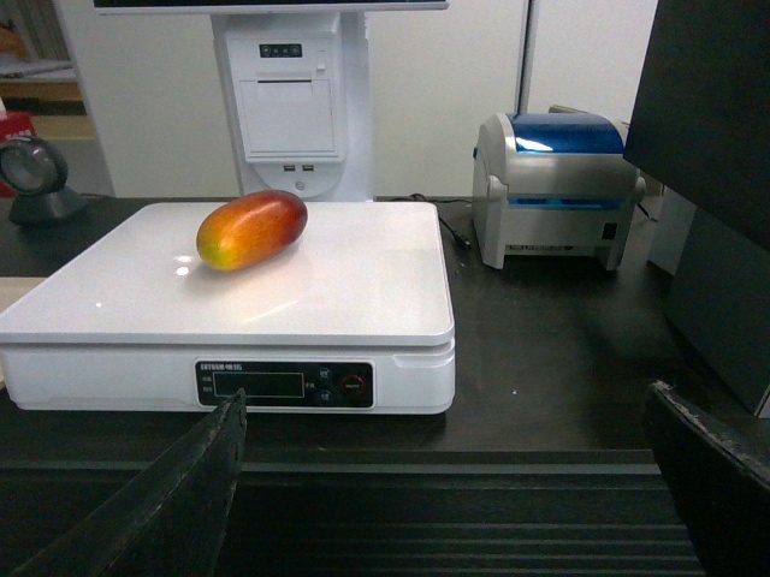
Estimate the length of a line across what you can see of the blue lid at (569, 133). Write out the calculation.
Actual span ≈ 12.1 cm
Endpoints: (514, 133), (617, 133)
Apparent span = 617 - 514 = 103 px
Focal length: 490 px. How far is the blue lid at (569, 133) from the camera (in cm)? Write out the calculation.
Depth = focal length · actual span / apparent span = 490 · 12.1 / 103 = 57.6 cm
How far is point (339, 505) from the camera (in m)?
0.384
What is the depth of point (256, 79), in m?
0.565
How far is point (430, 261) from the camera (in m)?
0.467
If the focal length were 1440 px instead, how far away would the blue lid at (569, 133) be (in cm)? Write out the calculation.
Depth = focal length · actual span / apparent span = 1440 · 12.1 / 103 = 169.2 cm
